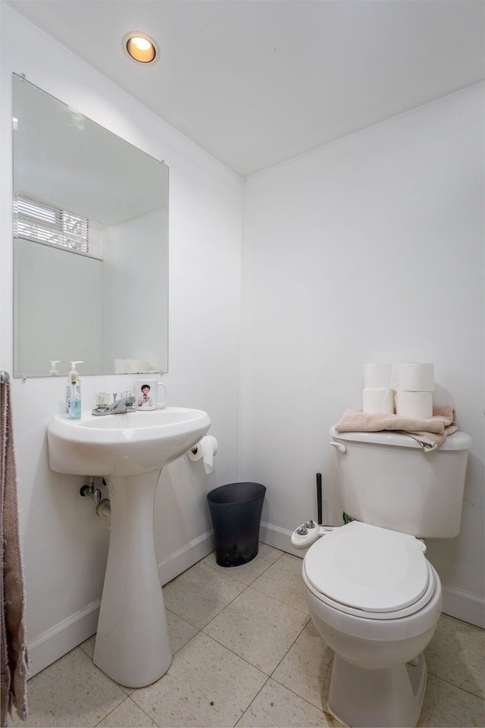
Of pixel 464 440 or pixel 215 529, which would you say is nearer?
pixel 464 440

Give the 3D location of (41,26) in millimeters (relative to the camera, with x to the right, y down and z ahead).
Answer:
(-694, -1161, 1154)

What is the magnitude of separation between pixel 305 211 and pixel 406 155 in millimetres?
519

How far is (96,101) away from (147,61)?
0.25 meters

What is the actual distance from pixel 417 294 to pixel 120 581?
64.2 inches

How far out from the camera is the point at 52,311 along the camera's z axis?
122 centimetres

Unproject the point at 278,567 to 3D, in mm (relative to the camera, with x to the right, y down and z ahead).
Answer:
(186, 1050, 1728)

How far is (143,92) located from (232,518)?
198cm

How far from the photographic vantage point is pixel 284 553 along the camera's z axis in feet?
6.11

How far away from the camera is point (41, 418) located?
1168 mm

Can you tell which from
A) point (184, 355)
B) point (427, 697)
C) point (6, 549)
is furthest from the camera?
point (184, 355)

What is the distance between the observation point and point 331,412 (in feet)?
5.65

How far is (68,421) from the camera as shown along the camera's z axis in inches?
45.5

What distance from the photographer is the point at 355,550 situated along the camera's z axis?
1.08 metres

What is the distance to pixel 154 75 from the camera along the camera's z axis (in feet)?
4.41

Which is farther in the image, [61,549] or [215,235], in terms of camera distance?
[215,235]

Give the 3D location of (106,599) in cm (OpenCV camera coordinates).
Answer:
(-47, 82, 116)

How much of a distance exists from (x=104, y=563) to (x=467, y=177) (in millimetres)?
2176

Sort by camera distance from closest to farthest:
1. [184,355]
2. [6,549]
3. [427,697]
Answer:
1. [6,549]
2. [427,697]
3. [184,355]

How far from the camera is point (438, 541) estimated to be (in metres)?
1.43

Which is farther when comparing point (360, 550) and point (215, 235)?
point (215, 235)

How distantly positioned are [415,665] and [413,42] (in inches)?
84.3

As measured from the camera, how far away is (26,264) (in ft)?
3.75
